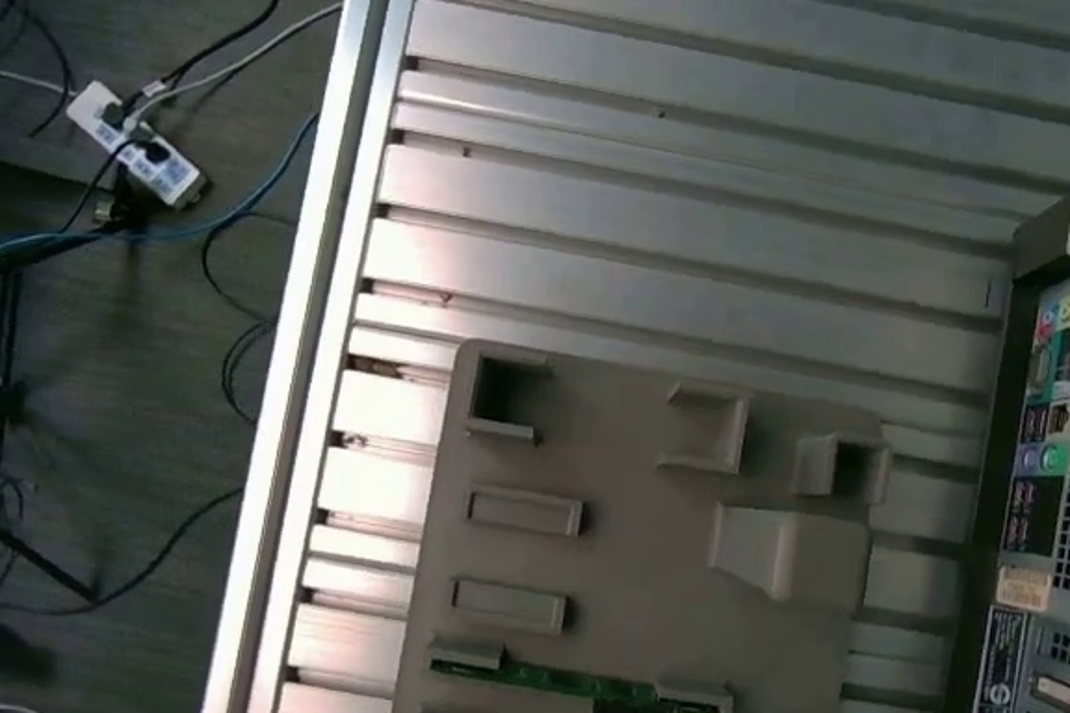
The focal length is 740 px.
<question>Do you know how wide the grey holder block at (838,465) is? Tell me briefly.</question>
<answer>roughly 4.4 centimeters</answer>
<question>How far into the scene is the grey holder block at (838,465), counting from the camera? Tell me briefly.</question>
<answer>About 35.8 centimeters from the camera.</answer>
